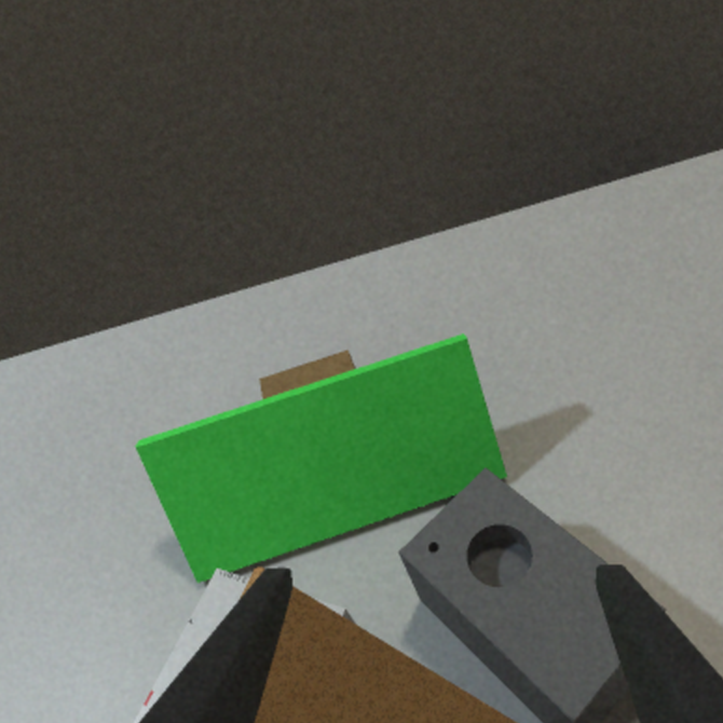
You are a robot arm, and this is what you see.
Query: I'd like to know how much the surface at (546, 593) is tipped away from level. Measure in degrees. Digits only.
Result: 0
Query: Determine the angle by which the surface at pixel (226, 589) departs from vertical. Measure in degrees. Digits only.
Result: 90
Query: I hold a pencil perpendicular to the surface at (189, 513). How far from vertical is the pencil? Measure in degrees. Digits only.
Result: 58
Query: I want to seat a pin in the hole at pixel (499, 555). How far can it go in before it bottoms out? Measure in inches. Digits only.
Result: 0.5
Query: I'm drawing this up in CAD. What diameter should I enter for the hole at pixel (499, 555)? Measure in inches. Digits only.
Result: 1.1
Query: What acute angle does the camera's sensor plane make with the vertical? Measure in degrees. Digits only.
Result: 48
